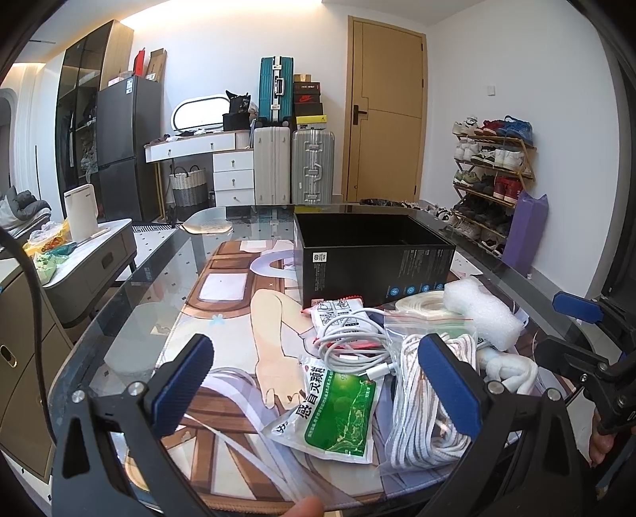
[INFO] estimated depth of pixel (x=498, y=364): 0.14 meters
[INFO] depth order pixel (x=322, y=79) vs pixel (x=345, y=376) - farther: pixel (x=322, y=79)
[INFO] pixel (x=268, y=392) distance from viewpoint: 0.16 meters
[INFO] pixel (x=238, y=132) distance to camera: 1.68 meters
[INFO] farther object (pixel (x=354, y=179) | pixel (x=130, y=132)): pixel (x=354, y=179)
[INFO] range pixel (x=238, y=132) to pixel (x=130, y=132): 1.02 meters
